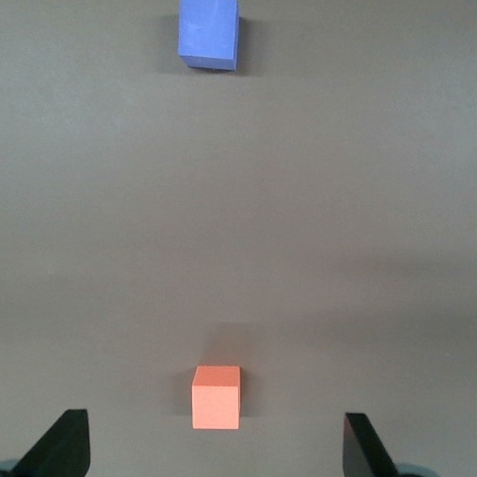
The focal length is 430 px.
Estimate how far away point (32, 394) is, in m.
0.627
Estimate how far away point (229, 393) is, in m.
0.567
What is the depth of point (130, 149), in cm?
54.2
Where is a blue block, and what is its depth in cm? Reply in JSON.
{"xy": [207, 18], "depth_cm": 45.1}
